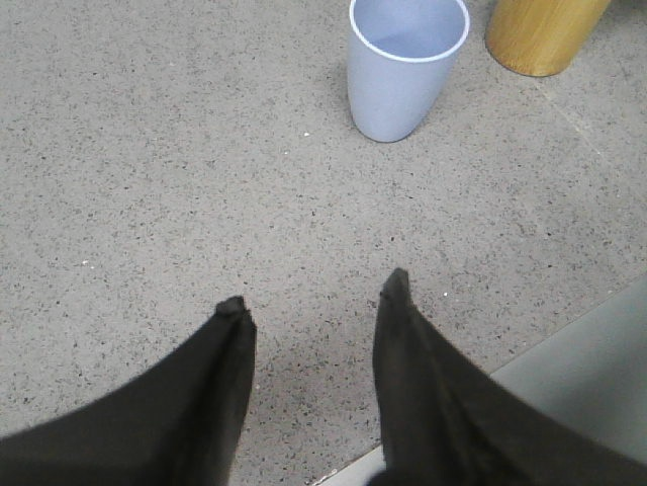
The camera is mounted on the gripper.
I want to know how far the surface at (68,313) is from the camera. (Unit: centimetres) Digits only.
33

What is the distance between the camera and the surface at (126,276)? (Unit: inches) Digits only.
14

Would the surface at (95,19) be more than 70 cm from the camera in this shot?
nope

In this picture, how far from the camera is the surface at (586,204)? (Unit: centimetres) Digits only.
39

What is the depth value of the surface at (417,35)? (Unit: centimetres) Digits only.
37

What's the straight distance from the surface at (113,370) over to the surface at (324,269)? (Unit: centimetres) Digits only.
15

